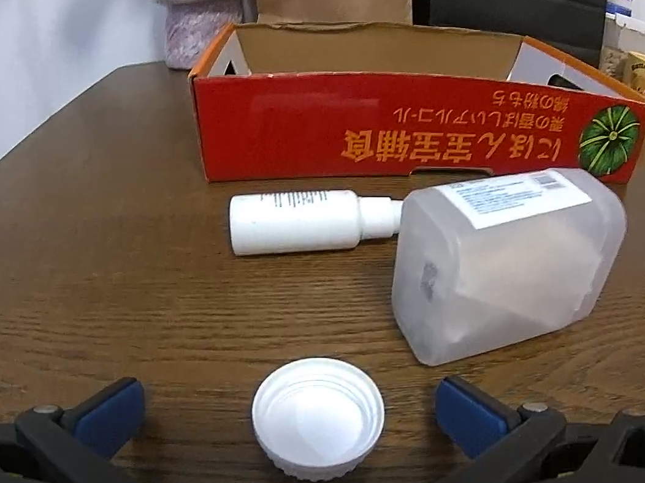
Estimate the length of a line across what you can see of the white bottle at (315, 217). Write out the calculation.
Real size: about 2.8 cm
Edge pixels: (314, 191), (318, 250)
Size in pixels = sqrt((318 - 314)^2 + (250 - 191)^2) = 59 px
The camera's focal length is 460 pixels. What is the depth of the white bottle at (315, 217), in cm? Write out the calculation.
Depth = focal length * real size / size in pixels = 460 * 2.8 / 59 = 21.8 cm
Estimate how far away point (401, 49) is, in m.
0.437
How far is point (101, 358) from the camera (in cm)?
17.6
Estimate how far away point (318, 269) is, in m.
0.216
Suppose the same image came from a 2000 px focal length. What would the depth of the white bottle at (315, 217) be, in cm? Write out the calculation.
Depth = focal length * real size / size in pixels = 2000 * 2.8 / 59 = 94.9 cm
